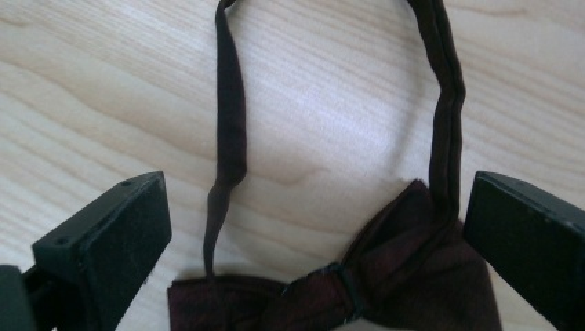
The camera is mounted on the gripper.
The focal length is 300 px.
[request] How far back from the lens is point 533,210?
[reply] 6.7 cm
[request] Which sits in front relative to the camera, point 301,22 or point 490,313?
[reply] point 490,313
[request] depth from camera for point 244,247
[reply] 12.4 cm
[request] How far back from the lens is point 26,64?
[reply] 12.2 cm
[request] So how far is point 490,313 from point 26,64?
[reply] 20.2 cm
[request] If I'm looking through this camera, how far away is point 443,258?
[reply] 10.3 cm
[request] Does point 46,99 fall at a range of less than 20 cm from the camera? Write 1 for yes and 0 for no.
[reply] 1
